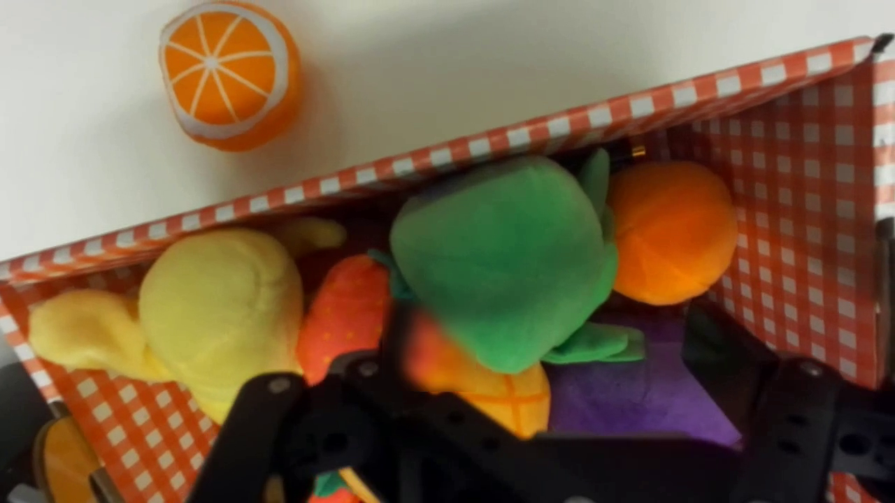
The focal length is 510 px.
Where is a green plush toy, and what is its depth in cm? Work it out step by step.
Position in the image: (499, 251)
Edge pixels: (423, 305), (599, 220)
Size in the image = √((599 − 423)² + (305 − 220)²) = 195 px
True size ≈ 5.7 cm
Distance = focal length × true size / size in the image = 510 × 5.7 / 195 = 14.9 cm
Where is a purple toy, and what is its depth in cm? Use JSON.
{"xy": [630, 392], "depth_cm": 18.5}
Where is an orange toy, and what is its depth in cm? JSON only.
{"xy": [670, 230], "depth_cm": 18.1}
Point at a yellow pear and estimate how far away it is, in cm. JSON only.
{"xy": [221, 307], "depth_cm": 14.6}
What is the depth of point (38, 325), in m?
0.17
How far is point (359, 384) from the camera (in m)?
0.11
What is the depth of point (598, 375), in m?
0.19
